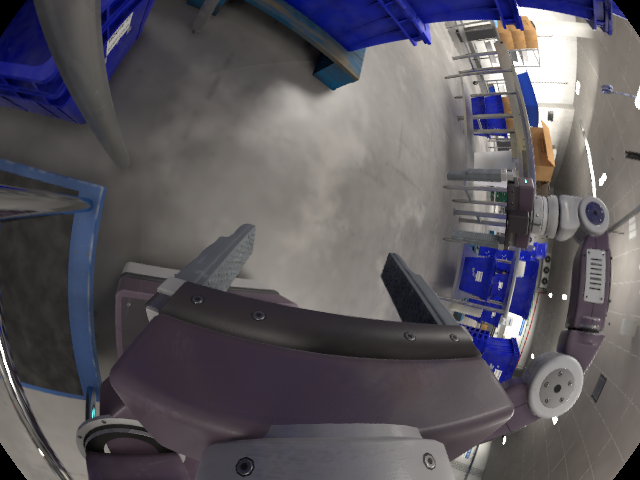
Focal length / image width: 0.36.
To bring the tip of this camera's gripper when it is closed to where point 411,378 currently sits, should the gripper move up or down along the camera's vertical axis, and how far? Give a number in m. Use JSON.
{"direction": "down", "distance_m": 0.027}

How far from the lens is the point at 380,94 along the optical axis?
103.8 cm

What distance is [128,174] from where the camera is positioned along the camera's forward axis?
40.5cm

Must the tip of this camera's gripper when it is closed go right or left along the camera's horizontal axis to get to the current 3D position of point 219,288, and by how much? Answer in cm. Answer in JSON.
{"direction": "left", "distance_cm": 5.4}

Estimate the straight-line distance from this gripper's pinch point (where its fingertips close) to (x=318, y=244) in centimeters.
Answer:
68.1

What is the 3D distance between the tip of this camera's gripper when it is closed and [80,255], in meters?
0.435

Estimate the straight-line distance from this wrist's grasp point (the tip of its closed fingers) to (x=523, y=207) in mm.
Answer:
328

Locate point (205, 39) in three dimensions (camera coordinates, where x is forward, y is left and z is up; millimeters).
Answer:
(440, 349, 611)

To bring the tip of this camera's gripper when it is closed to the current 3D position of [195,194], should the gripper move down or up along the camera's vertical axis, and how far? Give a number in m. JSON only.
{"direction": "up", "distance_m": 0.132}

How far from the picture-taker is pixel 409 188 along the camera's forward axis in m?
1.334

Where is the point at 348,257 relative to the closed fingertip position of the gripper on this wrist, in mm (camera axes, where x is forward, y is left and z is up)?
(812, -125, -67)

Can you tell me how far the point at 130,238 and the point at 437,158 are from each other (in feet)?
6.688

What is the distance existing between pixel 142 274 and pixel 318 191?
0.641 m

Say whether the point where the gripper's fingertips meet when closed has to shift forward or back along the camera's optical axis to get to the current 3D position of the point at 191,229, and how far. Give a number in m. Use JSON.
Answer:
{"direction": "forward", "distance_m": 0.359}

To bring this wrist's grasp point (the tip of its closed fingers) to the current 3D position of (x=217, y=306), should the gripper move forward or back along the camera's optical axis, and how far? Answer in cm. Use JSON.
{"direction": "back", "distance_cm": 12.2}

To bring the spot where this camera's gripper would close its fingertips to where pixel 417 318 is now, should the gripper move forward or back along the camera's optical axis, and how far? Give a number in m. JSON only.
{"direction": "back", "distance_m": 0.068}

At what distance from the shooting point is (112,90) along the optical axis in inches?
12.38

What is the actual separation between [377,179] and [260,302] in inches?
43.40

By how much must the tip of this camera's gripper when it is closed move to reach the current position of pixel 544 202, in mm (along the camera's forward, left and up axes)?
(42, -347, 68)

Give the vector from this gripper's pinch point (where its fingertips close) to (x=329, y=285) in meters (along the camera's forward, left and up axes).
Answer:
(0.752, -0.039, -0.179)
